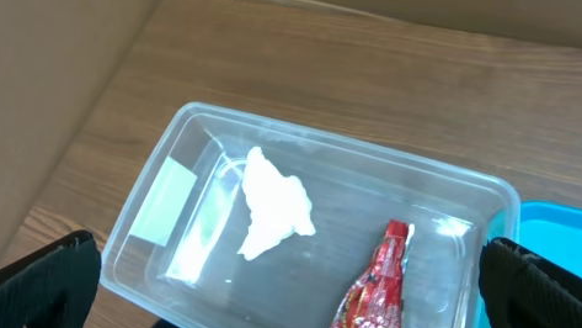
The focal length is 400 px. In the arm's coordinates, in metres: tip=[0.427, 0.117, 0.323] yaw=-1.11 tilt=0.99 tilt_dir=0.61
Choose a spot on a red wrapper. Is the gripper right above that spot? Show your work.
Red wrapper: at (370, 306)
Where the gripper would land: (360, 316)
Offset right in the image ≈ 0.010 m
Offset up in the image ≈ 0.009 m
Image right, in the arm's axes = (cos(yaw), sin(yaw)) = (cos(-1.11), sin(-1.11)) = (0.445, -0.896)
Image up, in the arm's axes = (-sin(yaw), cos(yaw)) = (0.896, 0.445)
Move = offset right × image right + offset up × image up = 0.010 × (0.445, -0.896) + 0.009 × (0.896, 0.445) = (0.013, -0.005) m
New position = tip + move = (0.427, 0.117) + (0.013, -0.005) = (0.440, 0.112) m
Length of the move = √(0.013² + (-0.005)²) = 0.014 m
Lined up (within 0.02 m)? 0.014 < 0.02, so yes
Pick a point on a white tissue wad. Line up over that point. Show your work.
White tissue wad: at (278, 201)
Where the gripper would land: (360, 316)
Offset right in the image ≈ -0.071 m
Offset up in the image ≈ 0.101 m
Image right, in the arm's axes = (cos(yaw), sin(yaw)) = (cos(-1.11), sin(-1.11)) = (0.445, -0.896)
Image up, in the arm's axes = (-sin(yaw), cos(yaw)) = (0.896, 0.445)
Move = offset right × image right + offset up × image up = -0.071 × (0.445, -0.896) + 0.101 × (0.896, 0.445) = (0.059, 0.109) m
New position = tip + move = (0.427, 0.117) + (0.059, 0.109) = (0.486, 0.226) m
Length of the move = √(0.059² + 0.109²) = 0.124 m
Lined up already (within 0.02 m)? 0.124 ≥ 0.02, so no
